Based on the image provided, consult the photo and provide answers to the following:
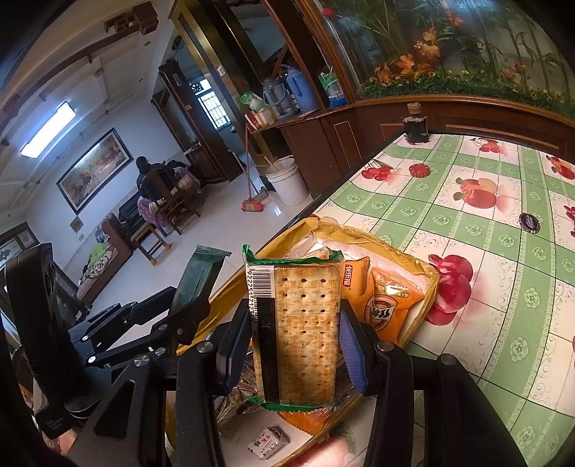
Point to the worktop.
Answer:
(503, 251)

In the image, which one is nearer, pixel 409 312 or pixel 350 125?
pixel 409 312

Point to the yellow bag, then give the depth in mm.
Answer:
(423, 273), 177 mm

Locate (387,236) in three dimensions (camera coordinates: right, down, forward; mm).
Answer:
(120, -14, 266)

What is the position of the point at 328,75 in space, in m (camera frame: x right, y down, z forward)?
(0.216, -1.069, 1.055)

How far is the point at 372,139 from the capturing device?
1220 mm

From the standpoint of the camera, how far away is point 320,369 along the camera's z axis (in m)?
0.104

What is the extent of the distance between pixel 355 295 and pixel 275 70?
2034 millimetres

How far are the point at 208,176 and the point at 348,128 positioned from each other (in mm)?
3314

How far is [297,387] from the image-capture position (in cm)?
10.4

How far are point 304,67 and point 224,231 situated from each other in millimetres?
1735

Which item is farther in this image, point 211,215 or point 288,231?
point 211,215

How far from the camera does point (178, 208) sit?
289.3cm

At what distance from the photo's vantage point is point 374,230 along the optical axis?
284mm

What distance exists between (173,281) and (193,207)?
1.427 m

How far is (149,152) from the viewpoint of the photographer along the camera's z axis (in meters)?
3.675

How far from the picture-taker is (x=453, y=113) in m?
0.716

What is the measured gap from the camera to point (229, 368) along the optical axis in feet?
0.225

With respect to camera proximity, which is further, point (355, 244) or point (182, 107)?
point (182, 107)
